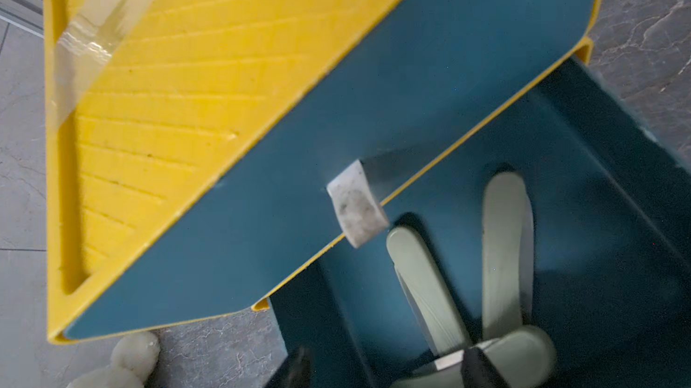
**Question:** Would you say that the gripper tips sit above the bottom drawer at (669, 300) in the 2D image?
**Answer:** No.

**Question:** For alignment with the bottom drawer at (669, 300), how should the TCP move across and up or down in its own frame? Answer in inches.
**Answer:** Move the gripper 5.1 inches to the right and 0.9 inches down.

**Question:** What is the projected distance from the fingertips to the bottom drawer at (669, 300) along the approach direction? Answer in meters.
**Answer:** Something like 0.045 meters.

